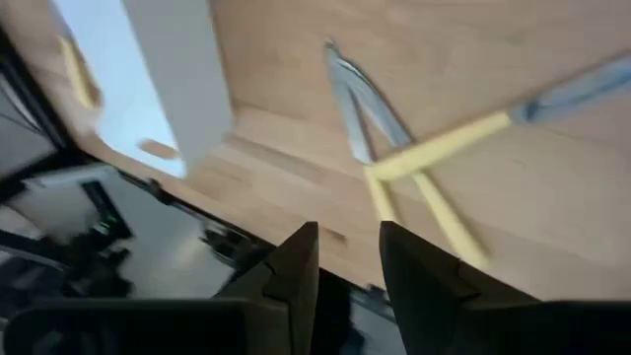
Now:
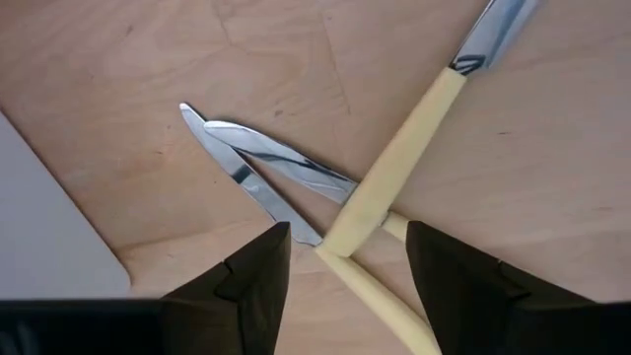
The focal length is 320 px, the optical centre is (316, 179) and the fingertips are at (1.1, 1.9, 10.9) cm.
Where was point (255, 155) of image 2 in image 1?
[359, 95]
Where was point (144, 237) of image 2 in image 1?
[258, 103]
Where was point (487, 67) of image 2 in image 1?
[530, 122]
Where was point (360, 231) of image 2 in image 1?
[397, 171]
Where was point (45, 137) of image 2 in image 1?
[226, 9]
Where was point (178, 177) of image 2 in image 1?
[301, 80]
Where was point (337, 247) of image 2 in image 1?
[379, 172]
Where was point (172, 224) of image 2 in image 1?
[280, 105]
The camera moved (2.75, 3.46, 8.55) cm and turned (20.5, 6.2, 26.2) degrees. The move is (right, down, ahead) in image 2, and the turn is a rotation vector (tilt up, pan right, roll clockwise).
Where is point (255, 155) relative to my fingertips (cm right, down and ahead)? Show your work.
Same point in image 1: (359, 95)
Lens distortion: small
Without the rotation = (359, 95) rotated by (-20.5, -6.2, -26.2) degrees = (310, 206)
Parallax in x = 310 − 255 = 55 px
Pixels from centre = 310 − 316 = -6 px
Depth = (focal length × move right − pixels from centre × move ahead) / parallax = (320 × 2.75 − (-6) × 8.55) / 55 = (880 − (-51.3)) / 55 = 931.3 / 55 = 16.9 cm
Right of the camera = (x − centre x) × depth / focal length = (255 − 316) × 16.9 / 320 = -3.2 cm
Down from the camera = (y − centre y) × depth / focal length = (155 − 179) × 16.9 / 320 = -1.3 cm
Offset = (right, down, depth) − fingertips = (-3.2, -1.3, 16.9) − (1.1, 1.9, 10.9) = (-4.3, -3.2, 6.0) cm
Is that point where the fingertips would close? no
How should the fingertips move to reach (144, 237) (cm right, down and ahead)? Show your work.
Same point in image 1: (258, 103)
Lens distortion: small
Without the rotation = (258, 103) rotated by (-20.5, -6.2, -26.2) degrees = (220, 257)
Parallax in x = 220 − 144 = 76 px
Pixels from centre = 220 − 316 = -96 px
Depth = (focal length × move right − pixels from centre × move ahead) / parallax = (320 × 2.75 − (-96) × 8.55) / 76 = (880 − (-820.8)) / 76 = 1700.8 / 76 = 22.4 cm
Right of the camera ≈ -12.2 cm
Down from the camera ≈ 4.1 cm
Offset = (right, down, depth) − fingertips = (-12.2, 4.1, 22.4) − (1.1, 1.9, 10.9) = (-13.3, 2.2, 11.5) cm
Is that point where the fingertips would close? no
